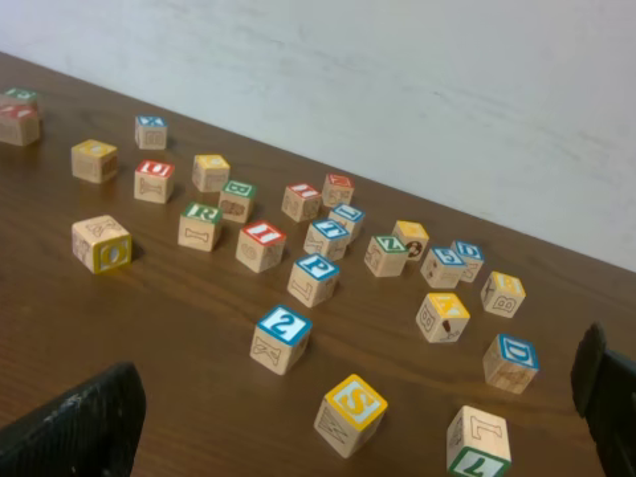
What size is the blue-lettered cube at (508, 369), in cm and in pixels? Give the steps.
Actual span ~ 4.1 cm
Edge pixels: (502, 389), (519, 340)
Span in pixels = sqrt((519 - 502)**2 + (389 - 340)**2) = 52 px
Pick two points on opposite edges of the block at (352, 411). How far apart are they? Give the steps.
Actual span ~ 4.2 cm
Edge pixels: (324, 439), (374, 390)
Span in pixels = sqrt((374 - 324)**2 + (439 - 390)**2) = 70 px
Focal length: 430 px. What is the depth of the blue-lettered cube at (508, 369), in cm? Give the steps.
Distance = focal length * actual span / span in pixels = 430 * 4.1 / 52 = 33.9 cm
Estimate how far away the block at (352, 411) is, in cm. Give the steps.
Distance = focal length * actual span / span in pixels = 430 * 4.2 / 70 = 25.8 cm
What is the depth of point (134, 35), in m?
0.59
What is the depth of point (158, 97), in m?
0.63
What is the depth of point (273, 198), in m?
0.50
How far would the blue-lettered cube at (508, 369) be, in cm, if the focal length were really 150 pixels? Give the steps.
Distance = focal length * actual span / span in pixels = 150 * 4.1 / 52 = 11.8 cm
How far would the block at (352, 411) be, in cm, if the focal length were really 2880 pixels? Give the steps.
Distance = focal length * actual span / span in pixels = 2880 * 4.2 / 70 = 172.8 cm
